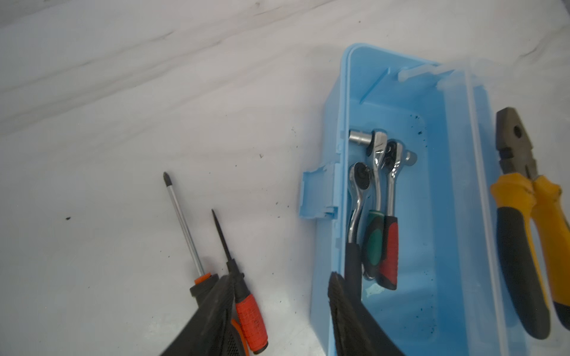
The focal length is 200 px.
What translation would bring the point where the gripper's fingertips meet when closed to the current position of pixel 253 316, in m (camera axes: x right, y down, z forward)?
(-0.024, 0.066, 0.079)

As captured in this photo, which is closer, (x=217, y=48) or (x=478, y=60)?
(x=217, y=48)

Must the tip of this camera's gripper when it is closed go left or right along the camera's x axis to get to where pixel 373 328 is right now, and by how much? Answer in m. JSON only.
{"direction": "right", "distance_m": 0.029}

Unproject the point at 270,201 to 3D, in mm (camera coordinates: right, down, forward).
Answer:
(-13, 28, 214)

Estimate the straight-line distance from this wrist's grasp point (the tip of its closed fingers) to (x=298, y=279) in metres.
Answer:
0.12

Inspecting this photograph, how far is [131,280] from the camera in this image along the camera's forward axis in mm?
177

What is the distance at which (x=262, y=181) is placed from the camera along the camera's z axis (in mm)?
218

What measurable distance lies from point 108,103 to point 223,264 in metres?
0.20

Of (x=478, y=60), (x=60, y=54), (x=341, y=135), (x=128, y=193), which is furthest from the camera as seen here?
(x=478, y=60)

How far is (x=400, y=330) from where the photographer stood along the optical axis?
0.669 ft

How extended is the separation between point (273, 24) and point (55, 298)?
35.2 cm

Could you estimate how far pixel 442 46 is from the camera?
30.7 centimetres

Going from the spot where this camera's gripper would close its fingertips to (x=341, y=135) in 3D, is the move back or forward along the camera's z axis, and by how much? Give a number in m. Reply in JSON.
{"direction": "forward", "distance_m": 0.071}

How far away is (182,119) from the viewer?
0.22 metres

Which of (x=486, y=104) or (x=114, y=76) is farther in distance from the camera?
(x=114, y=76)

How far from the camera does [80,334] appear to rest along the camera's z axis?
0.16 meters

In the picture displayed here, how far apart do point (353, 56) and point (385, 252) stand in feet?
0.61

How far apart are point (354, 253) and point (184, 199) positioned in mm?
178

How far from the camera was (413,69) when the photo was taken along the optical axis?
7.83 inches

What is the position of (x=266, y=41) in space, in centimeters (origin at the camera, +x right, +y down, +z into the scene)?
(-2.1, -16.0, 26.0)

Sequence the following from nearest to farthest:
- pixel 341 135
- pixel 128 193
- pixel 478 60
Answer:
pixel 341 135 < pixel 128 193 < pixel 478 60

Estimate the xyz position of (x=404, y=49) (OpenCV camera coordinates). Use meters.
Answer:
(0.181, -0.170, 0.294)

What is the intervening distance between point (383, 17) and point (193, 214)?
1.217 ft

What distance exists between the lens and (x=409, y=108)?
10.24 inches

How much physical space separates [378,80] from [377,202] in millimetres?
125

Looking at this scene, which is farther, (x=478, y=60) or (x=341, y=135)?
(x=478, y=60)

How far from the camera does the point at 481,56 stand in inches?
12.43
